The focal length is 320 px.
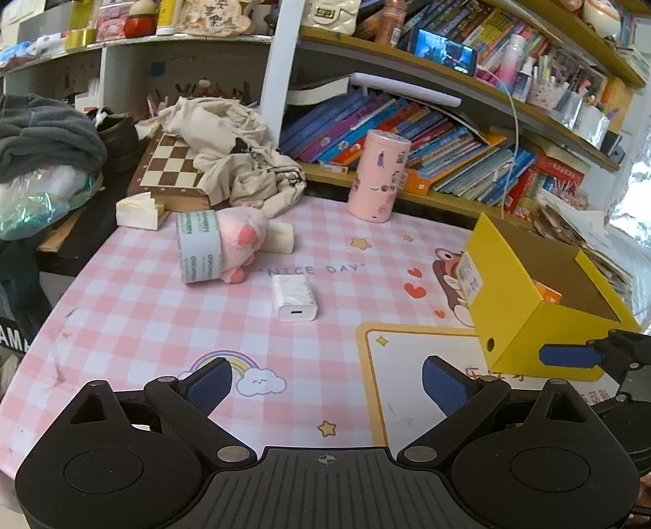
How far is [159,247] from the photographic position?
16.05 inches

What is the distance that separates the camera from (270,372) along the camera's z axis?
289mm

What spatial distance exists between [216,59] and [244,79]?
0.105m

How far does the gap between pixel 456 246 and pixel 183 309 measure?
50.7 centimetres

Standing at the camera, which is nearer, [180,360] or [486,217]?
[180,360]

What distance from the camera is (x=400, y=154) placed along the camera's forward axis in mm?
527

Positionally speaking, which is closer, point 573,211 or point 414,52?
point 414,52

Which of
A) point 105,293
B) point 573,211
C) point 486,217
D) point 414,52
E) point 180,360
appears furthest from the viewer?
point 573,211

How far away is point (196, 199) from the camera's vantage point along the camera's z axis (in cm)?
46.9

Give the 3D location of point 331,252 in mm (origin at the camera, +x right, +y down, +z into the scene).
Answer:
(9, -18, 482)

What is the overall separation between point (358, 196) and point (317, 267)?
20.6cm

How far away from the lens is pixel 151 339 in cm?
28.5

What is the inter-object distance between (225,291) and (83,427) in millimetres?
317

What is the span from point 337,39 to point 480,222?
1.352 ft

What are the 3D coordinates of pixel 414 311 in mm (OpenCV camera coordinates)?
(118, 62, 407)

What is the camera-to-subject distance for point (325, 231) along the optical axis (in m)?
0.531

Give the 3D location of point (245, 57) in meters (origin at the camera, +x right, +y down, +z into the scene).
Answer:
(-0.215, -0.560, 0.711)

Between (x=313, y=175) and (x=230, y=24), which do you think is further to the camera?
(x=313, y=175)

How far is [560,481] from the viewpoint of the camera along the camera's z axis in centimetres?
3.9

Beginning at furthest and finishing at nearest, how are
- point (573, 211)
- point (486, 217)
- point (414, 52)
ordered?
point (573, 211), point (414, 52), point (486, 217)

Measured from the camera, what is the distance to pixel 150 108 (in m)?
0.645

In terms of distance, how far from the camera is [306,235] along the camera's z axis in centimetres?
50.8

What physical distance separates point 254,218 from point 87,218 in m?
0.284
